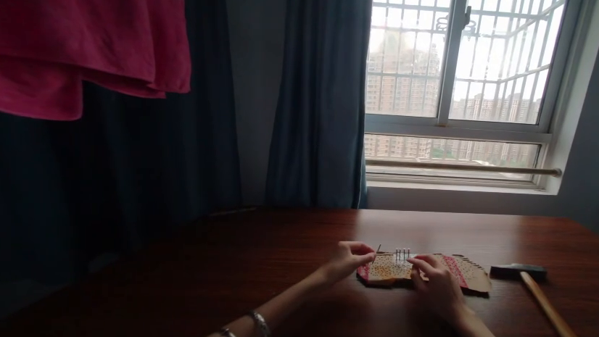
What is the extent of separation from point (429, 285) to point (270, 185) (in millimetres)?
808

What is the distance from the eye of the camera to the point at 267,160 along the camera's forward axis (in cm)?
108.8

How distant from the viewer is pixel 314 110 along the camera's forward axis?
0.818 meters

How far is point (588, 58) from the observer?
0.505 meters

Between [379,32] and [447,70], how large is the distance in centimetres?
90.9

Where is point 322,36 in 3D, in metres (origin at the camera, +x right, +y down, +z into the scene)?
(0.059, -0.564, 0.713)

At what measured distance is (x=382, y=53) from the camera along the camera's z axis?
1410 mm

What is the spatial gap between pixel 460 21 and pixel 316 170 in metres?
1.003

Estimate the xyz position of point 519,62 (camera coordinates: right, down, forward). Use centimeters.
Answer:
(131.9, -88.9, 95.3)

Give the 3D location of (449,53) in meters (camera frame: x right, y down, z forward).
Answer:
(0.596, -0.652, 0.753)

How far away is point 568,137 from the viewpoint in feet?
2.084

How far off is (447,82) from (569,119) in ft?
2.081

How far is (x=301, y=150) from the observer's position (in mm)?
907

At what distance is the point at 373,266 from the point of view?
0.506m

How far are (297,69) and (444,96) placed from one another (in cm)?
63.5

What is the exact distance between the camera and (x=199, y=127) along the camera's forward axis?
0.929 m

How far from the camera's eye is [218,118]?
3.065 feet
